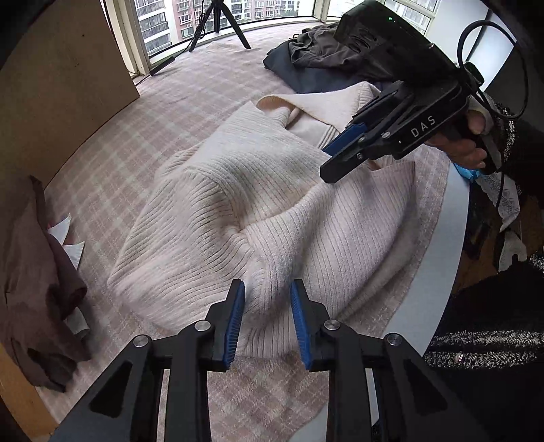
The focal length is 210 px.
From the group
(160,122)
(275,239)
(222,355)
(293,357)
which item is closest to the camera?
(222,355)

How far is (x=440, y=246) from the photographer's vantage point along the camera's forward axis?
0.697 feet

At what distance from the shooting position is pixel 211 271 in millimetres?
141

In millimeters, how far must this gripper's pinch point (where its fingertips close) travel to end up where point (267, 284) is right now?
2

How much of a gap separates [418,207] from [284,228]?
0.699 ft

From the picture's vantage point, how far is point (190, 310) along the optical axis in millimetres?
137

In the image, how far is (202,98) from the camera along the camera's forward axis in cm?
30.0

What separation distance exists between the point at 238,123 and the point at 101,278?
0.239m

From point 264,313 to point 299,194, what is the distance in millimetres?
95

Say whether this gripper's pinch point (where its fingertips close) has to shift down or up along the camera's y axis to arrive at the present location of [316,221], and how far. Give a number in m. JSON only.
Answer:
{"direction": "up", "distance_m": 0.040}

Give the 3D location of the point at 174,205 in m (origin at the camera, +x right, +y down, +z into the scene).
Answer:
(-0.073, -0.018, 0.151)

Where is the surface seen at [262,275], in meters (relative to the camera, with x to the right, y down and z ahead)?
(-0.003, 0.031, 0.135)

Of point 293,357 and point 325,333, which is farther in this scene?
point 293,357

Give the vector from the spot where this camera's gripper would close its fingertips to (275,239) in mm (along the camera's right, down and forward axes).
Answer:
(5, -28, 12)

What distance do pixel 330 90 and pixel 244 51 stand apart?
0.289m

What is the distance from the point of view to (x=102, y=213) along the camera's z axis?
0.716 ft

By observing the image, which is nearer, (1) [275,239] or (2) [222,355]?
(2) [222,355]

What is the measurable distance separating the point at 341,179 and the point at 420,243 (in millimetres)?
153

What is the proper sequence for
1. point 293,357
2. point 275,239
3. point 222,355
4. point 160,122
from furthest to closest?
point 160,122, point 293,357, point 275,239, point 222,355

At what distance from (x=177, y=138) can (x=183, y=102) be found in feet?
0.322

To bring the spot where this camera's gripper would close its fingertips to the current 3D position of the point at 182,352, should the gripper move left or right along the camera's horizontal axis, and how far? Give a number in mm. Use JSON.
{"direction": "left", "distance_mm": 31}

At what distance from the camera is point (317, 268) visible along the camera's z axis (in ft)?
0.501

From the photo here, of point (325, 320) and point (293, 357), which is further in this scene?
point (293, 357)

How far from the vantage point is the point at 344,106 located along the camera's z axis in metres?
0.203

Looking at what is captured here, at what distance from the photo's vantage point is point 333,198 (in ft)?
0.537

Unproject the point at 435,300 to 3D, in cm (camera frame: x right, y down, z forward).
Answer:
(21.0, 8.9, 18.9)

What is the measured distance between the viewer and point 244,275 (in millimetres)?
140
